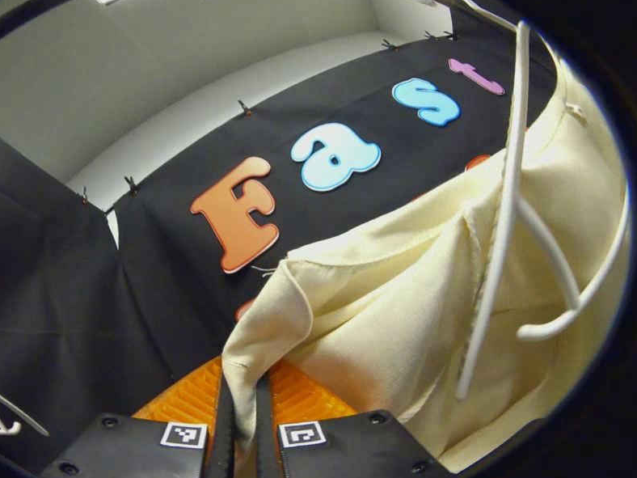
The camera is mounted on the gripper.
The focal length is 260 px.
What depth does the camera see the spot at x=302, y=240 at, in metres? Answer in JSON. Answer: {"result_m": 0.582}
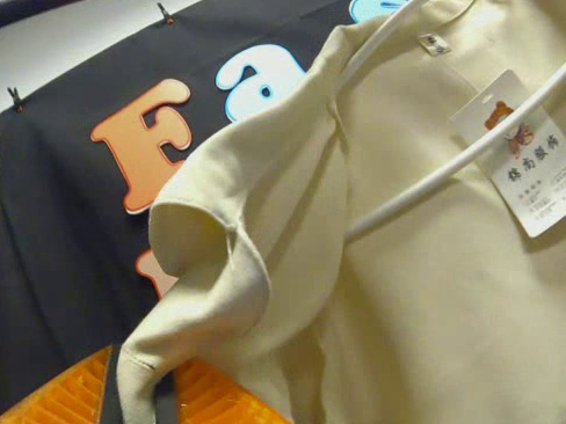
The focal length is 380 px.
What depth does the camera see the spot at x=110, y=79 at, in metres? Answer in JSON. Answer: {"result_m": 0.887}
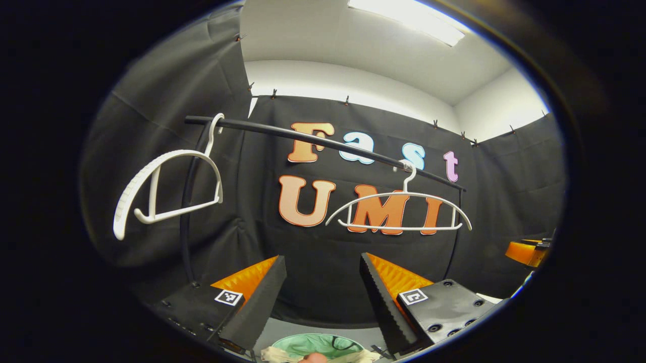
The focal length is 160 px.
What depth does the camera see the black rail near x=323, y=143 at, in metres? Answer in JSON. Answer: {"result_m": 0.285}
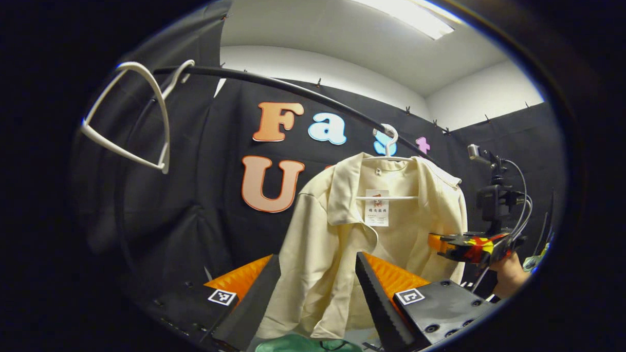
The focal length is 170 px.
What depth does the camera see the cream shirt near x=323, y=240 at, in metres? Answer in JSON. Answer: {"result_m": 0.297}
